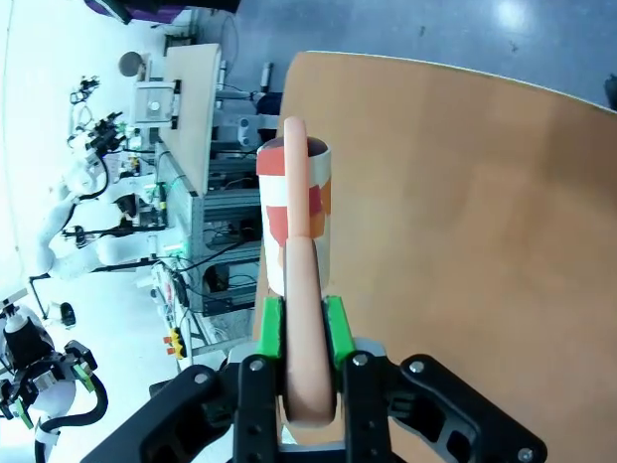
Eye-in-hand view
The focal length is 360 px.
- How much farther from the camera is the spot at 355,112 than the lint roller near 294,211?
- 180 millimetres.
- What distance separates the spot at 175,432 from the camera?
- 90 millimetres.
- What's the distance from my viewpoint to the spot at 334,41?
- 1659 millimetres.
